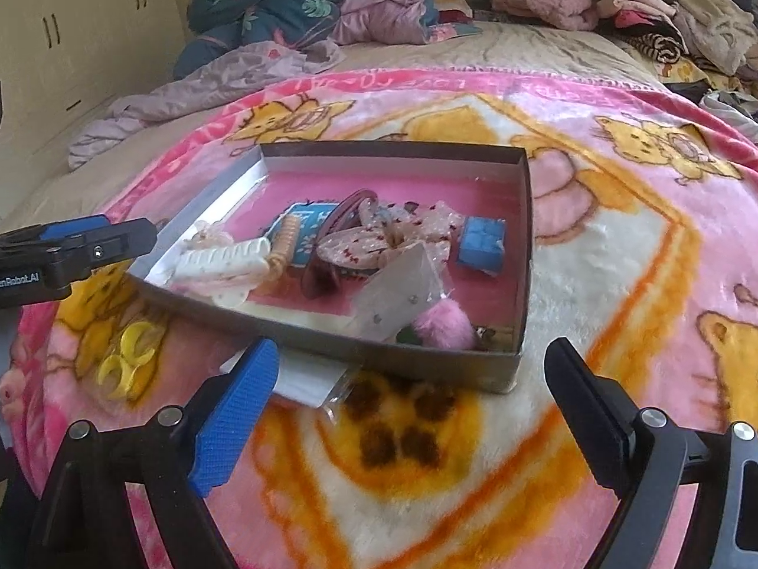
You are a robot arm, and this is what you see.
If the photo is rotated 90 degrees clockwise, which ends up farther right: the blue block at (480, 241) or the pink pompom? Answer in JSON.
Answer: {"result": "the blue block"}
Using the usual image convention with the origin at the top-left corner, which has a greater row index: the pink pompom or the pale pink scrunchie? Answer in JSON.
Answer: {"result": "the pink pompom"}
